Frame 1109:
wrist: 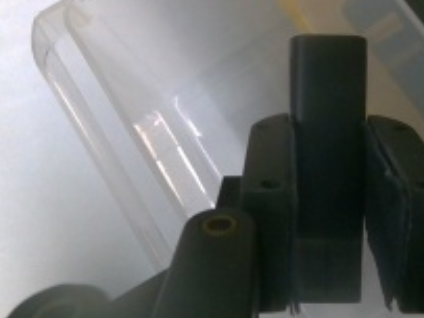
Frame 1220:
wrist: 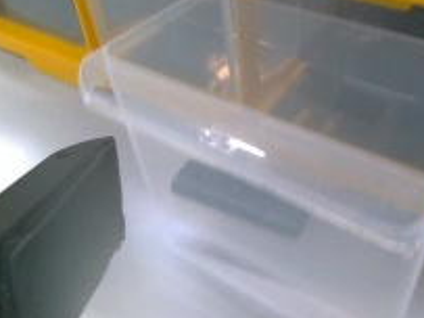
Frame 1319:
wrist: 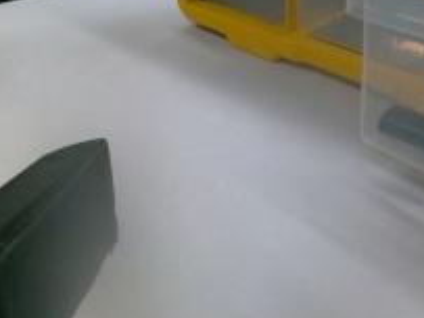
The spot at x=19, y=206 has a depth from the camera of 2.9 inches.
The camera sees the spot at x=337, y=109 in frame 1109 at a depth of 3.5 inches.
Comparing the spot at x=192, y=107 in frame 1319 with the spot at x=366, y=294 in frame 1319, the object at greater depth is the spot at x=192, y=107 in frame 1319.
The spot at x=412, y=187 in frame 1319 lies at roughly 8.4 inches from the camera.
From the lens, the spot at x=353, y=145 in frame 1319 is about 9.7 inches away.
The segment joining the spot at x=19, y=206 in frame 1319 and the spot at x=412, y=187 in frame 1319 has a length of 7.4 inches.
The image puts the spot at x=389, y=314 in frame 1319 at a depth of 6.4 inches.
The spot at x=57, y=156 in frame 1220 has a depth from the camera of 3.6 inches.
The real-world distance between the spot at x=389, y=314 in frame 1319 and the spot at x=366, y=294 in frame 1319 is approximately 0.5 inches.
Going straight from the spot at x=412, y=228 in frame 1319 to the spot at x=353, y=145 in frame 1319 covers 2.6 inches.
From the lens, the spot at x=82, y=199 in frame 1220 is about 3.3 inches away.
